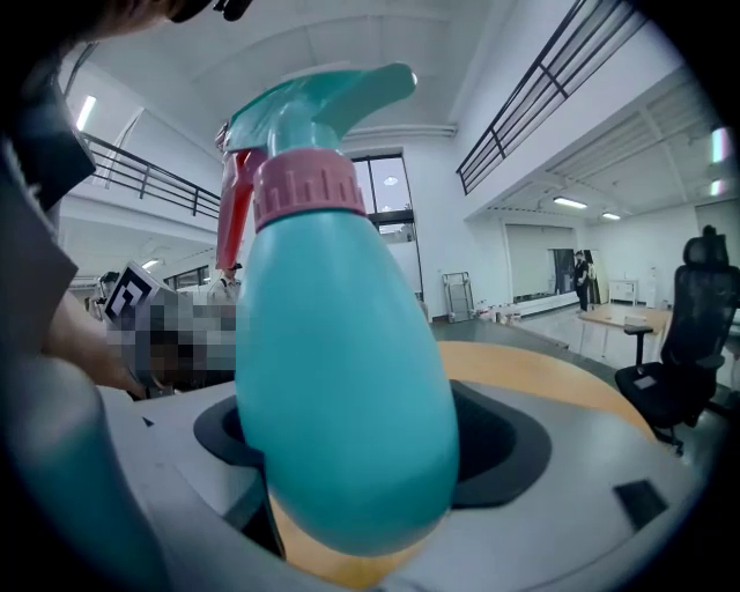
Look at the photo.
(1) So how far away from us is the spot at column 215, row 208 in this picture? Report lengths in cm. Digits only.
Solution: 311.5
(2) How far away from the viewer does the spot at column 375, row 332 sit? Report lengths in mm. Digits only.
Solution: 125
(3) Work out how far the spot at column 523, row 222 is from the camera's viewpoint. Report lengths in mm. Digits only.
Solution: 3426
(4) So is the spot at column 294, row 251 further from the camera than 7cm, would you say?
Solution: yes
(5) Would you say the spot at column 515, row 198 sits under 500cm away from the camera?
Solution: yes
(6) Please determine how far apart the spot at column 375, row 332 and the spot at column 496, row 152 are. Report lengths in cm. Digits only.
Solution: 382.0
